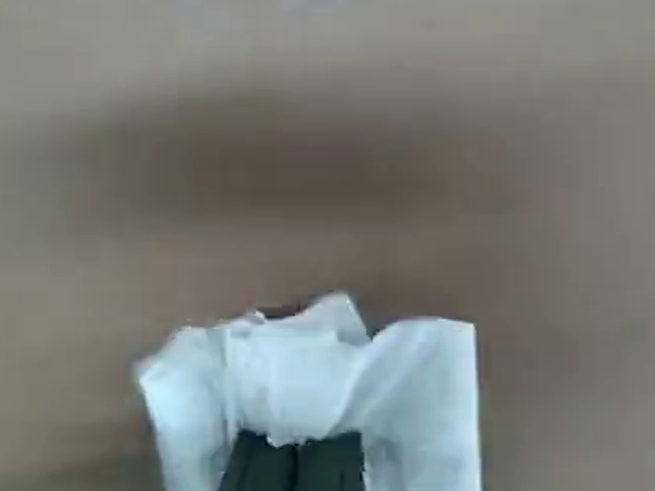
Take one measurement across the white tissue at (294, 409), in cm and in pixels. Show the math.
True size ≈ 8.8 cm
Edge pixels: (140, 386), (477, 437)
Size in the image = √((477 - 140)² + (437 - 386)²) = 341 px
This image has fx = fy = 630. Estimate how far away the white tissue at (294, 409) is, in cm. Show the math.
Distance from the camera = focal length × true size / size in the image = 630 × 8.8 / 341 = 16.3 cm
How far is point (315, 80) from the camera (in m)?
0.14
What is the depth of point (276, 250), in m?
0.15
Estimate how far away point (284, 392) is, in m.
0.15
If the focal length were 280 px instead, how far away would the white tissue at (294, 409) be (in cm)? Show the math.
Distance from the camera = focal length × true size / size in the image = 280 × 8.8 / 341 = 7.2 cm
